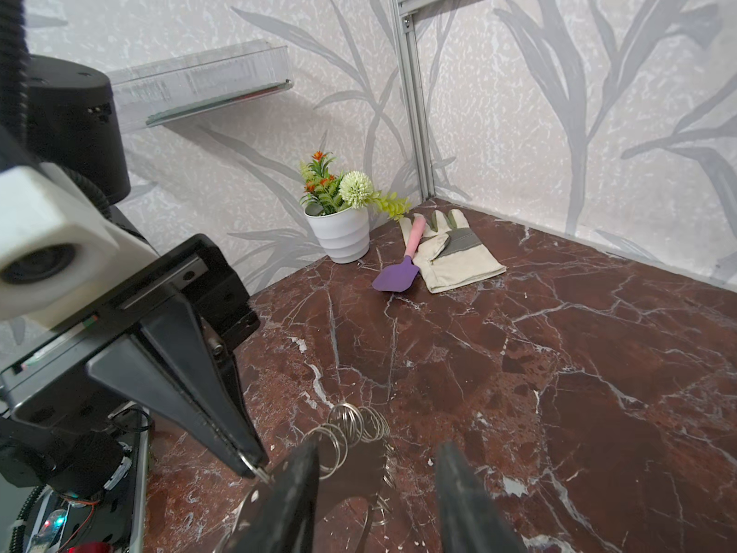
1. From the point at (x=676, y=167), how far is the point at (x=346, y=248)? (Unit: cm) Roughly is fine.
52cm.
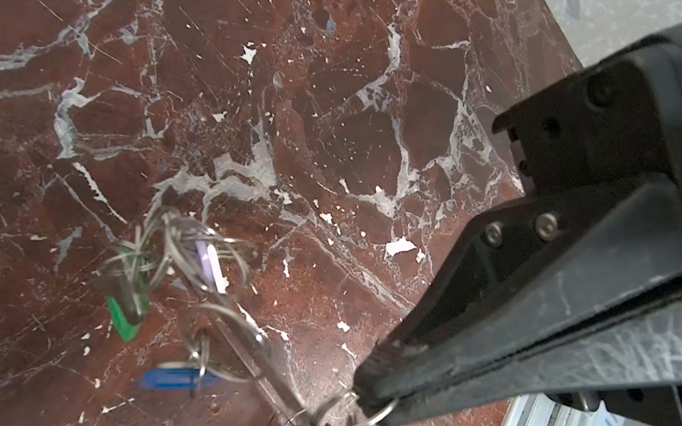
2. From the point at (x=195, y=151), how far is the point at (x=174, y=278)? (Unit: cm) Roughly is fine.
7cm.
